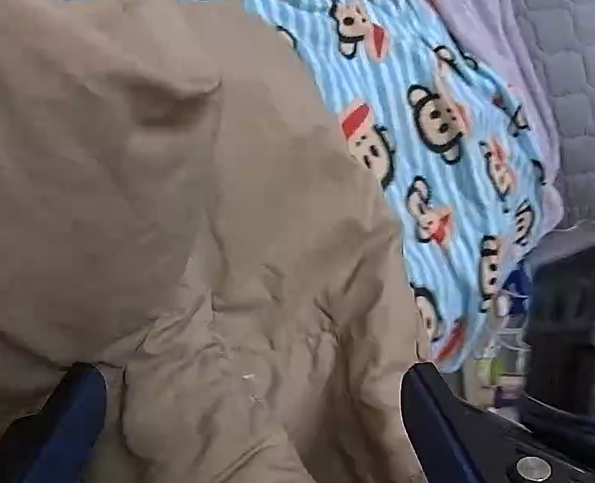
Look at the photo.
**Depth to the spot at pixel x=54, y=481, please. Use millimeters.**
76

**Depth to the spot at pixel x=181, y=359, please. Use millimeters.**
121

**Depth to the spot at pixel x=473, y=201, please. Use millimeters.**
475

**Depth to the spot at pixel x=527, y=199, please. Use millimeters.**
553

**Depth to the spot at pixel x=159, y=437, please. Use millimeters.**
109

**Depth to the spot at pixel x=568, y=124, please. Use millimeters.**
727

